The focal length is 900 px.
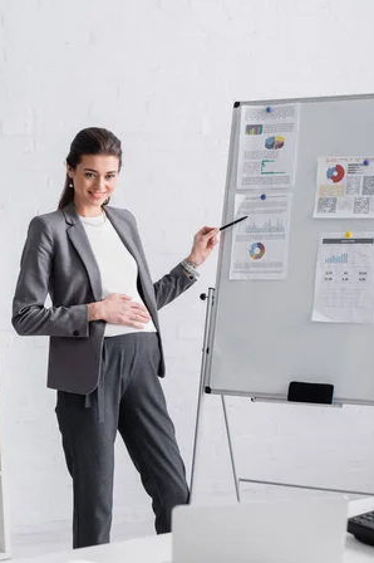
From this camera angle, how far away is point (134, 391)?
273cm

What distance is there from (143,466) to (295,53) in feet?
6.15

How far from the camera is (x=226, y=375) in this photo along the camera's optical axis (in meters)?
2.87

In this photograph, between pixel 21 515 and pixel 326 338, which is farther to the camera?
pixel 21 515

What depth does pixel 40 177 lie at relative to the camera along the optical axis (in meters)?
3.48

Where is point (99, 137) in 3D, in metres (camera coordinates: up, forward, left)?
(0.43, 2.70, 0.26)

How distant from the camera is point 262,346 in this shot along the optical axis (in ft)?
9.29

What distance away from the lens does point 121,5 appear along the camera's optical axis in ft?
11.6

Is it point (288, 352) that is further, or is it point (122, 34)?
point (122, 34)

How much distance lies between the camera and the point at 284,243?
2.85 meters

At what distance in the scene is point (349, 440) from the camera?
393 cm

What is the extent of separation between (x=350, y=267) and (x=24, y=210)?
1.35 metres

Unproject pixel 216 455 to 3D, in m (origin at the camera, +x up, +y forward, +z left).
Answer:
(-0.73, 3.79, -0.12)

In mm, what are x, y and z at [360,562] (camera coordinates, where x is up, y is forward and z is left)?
(-490, 1578, -303)

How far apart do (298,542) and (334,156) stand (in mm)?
1655

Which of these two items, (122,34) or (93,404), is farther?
(122,34)

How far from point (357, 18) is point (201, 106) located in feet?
2.55

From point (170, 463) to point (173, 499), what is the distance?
0.38 ft

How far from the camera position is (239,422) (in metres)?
3.82

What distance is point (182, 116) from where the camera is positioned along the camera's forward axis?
3.65m

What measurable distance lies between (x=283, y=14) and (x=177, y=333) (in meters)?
1.39
